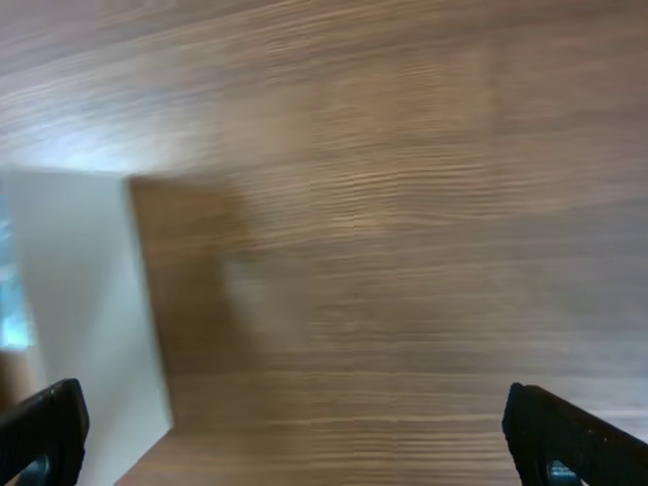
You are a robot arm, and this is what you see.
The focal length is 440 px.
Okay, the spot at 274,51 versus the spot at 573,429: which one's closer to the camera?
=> the spot at 573,429
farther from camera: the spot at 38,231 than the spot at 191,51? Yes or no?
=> no
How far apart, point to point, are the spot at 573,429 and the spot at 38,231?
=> 9.5in
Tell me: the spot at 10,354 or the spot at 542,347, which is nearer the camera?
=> the spot at 542,347
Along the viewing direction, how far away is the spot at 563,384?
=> 10.4in
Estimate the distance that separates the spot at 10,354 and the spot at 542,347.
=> 15.1in
